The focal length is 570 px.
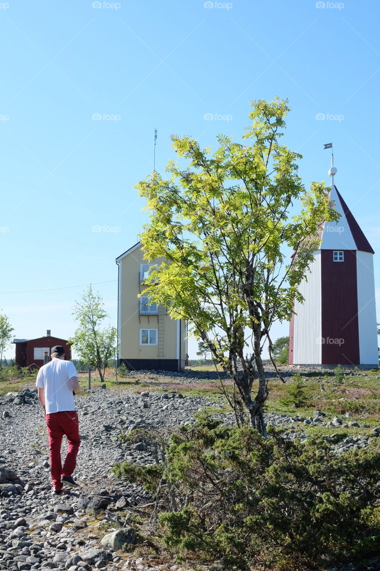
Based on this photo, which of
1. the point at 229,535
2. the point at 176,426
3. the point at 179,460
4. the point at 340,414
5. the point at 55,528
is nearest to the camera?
the point at 229,535

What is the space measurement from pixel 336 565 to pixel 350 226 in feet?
124

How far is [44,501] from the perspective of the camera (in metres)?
8.27

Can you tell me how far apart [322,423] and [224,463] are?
31.4 feet

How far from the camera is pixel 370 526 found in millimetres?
5429

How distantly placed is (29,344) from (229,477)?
1908 inches

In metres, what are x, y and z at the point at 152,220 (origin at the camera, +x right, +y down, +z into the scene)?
(-0.60, -1.02, 9.07)

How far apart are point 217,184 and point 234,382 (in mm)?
2960

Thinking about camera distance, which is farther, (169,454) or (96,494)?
(96,494)

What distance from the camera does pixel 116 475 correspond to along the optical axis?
698 cm

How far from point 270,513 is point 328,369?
33699mm

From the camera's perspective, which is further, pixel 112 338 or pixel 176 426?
pixel 112 338

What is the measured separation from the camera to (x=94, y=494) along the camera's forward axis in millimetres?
8340

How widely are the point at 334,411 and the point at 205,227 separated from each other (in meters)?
10.4

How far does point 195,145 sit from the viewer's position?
8.87m

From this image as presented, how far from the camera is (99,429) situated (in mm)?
14389

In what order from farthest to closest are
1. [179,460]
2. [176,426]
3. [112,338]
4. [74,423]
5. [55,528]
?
[112,338], [176,426], [74,423], [55,528], [179,460]

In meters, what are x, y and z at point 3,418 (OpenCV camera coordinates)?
(-6.28, 4.45, 18.96)

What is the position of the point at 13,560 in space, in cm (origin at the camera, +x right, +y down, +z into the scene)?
(-179, 277, 565)

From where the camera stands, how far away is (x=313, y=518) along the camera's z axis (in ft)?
17.3

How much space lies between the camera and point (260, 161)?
883cm

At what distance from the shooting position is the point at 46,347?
5186 cm

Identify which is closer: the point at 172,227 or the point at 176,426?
the point at 172,227
